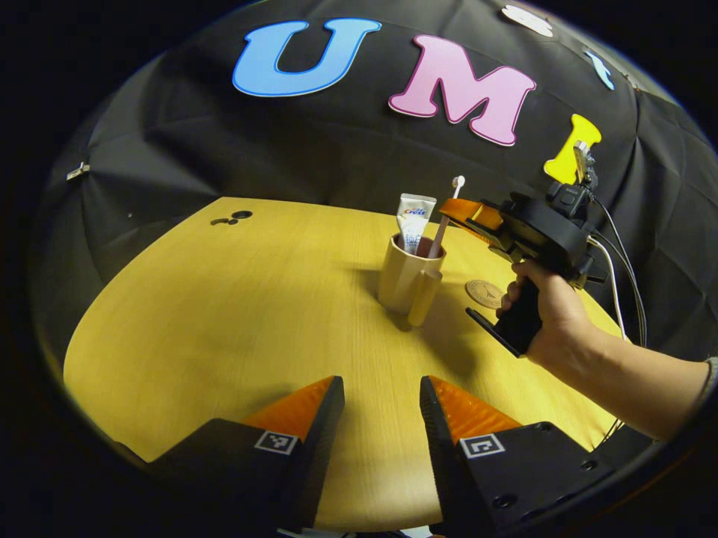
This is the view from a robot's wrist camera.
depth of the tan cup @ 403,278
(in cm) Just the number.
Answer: 29.3
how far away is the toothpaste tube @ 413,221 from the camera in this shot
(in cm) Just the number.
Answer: 29.4
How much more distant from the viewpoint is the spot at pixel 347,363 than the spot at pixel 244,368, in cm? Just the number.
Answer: 3.2
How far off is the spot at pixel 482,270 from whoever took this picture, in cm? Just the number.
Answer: 47.6
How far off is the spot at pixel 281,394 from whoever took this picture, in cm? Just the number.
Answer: 19.2
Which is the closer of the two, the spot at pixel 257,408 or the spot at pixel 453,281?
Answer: spot at pixel 257,408
